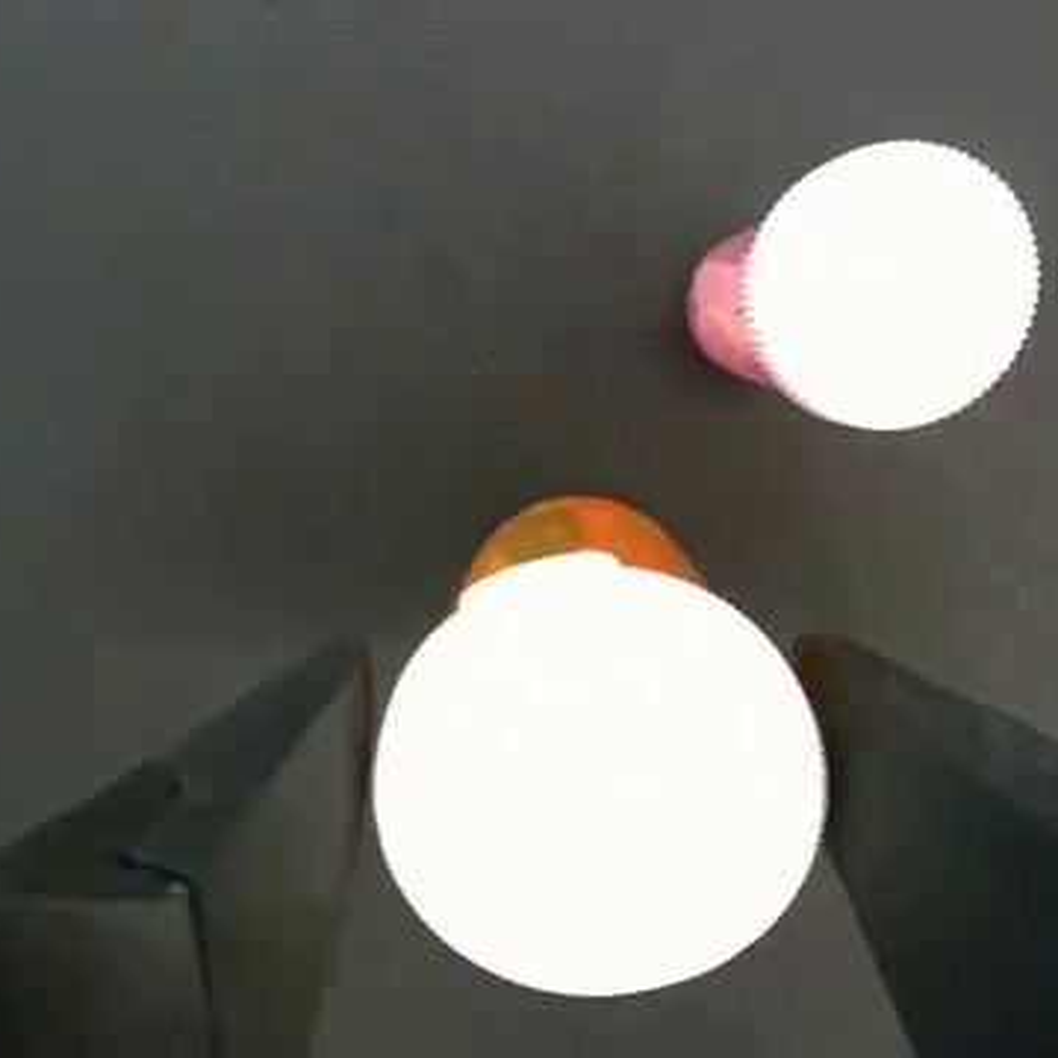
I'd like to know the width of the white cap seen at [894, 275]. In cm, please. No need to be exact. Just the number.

3

